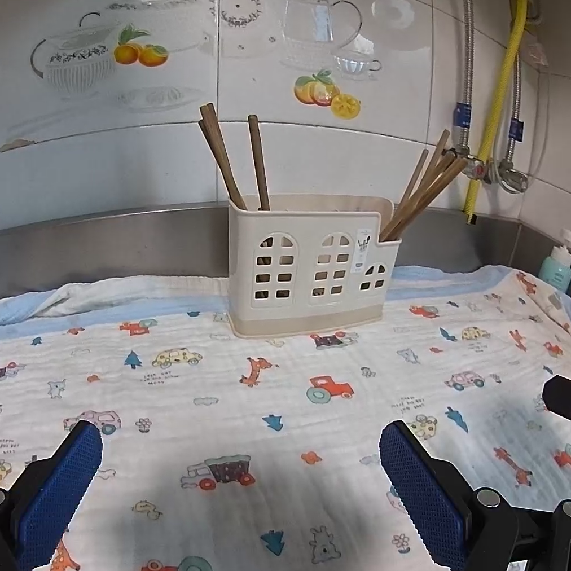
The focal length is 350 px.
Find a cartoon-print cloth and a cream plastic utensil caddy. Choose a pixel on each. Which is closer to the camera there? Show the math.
Cartoon-print cloth: at (238, 545), depth ~ 19.4 cm
Cream plastic utensil caddy: at (310, 267), depth ~ 34.4 cm
Compare the depths: 19.4 < 34.4
Answer: cartoon-print cloth
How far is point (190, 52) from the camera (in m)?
0.319
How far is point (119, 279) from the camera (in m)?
0.419
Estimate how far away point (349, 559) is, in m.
0.183
